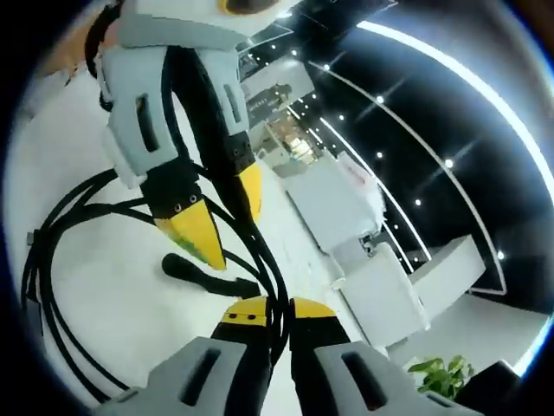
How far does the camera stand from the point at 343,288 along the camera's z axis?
62.5 centimetres

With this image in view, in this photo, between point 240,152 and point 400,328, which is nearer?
point 240,152

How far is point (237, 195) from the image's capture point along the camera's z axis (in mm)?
111

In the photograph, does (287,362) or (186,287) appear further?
(287,362)

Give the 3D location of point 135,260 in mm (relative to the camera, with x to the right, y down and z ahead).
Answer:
(-122, 42, 106)

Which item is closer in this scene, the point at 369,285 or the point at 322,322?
the point at 322,322

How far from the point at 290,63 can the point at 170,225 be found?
219.11 inches

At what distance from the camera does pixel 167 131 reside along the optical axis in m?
0.062

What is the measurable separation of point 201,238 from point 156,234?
10.2 cm

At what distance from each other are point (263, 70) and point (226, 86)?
214.74 inches

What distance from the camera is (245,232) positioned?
0.379 ft

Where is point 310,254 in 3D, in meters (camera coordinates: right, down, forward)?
(0.078, 0.150, 0.580)

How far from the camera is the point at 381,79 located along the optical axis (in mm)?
2283

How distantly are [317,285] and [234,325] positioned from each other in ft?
1.386

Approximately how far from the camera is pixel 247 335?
61 millimetres

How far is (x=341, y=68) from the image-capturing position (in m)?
3.009

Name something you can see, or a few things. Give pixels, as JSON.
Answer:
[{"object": "coil", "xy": [43, 253]}, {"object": "cable", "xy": [260, 251]}]

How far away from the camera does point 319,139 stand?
525.9 cm
